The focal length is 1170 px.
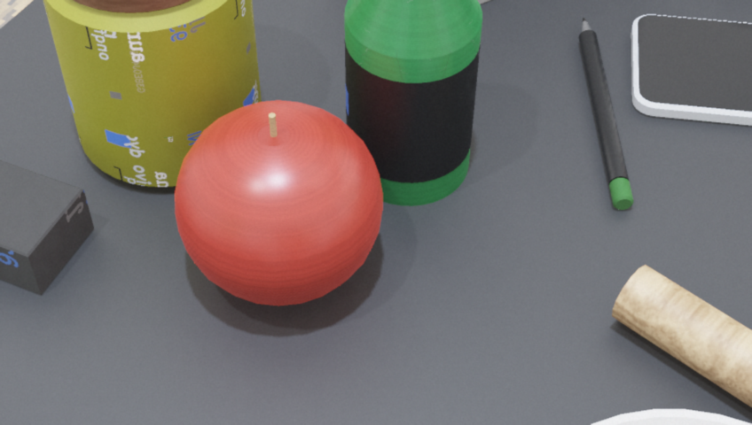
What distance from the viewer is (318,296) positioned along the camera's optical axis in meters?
0.46

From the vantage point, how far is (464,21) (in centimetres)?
45.4

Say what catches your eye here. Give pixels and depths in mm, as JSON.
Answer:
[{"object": "pen", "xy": [605, 119], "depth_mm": 538}]

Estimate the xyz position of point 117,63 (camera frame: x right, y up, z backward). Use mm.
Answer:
(-102, 59, -459)

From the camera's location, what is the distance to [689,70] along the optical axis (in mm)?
562

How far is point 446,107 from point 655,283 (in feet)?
0.36

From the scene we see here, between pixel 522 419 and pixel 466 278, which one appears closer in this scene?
pixel 522 419

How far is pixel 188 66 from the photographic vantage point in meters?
0.47

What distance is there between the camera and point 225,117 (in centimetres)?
45.2

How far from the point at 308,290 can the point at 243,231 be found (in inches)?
1.47

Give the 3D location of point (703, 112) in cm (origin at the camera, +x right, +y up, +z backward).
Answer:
(15.3, 4.6, -54.5)

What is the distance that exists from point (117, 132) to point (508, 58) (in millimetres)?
200

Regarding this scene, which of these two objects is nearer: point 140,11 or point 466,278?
point 140,11

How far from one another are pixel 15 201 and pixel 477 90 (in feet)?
0.72

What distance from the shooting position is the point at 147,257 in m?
0.49

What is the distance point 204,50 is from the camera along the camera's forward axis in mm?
465

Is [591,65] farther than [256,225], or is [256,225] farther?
[591,65]

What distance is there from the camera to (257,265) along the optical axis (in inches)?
16.98
